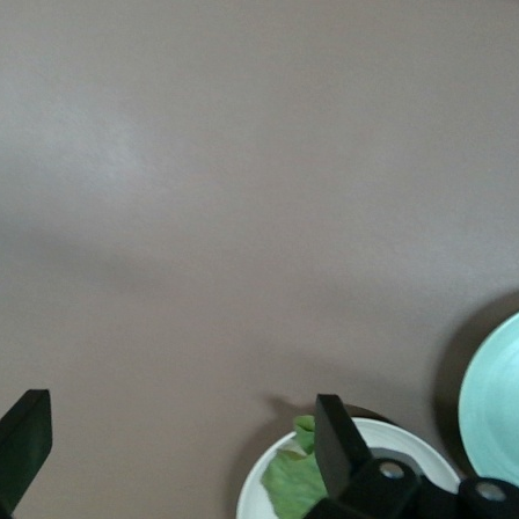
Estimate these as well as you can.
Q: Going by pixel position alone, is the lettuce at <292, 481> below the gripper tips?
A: Yes.
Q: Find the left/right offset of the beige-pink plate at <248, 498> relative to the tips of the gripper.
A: Right 4.2 centimetres.
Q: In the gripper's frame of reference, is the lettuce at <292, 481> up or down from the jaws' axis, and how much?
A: Down 16.2 centimetres.
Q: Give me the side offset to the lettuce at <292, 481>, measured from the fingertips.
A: Right 8.0 centimetres.
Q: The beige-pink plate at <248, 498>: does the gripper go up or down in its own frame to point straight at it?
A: Down.
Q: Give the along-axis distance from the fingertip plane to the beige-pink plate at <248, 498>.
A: 21.5 centimetres.
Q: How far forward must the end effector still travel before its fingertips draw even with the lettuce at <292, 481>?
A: 21.2 centimetres.
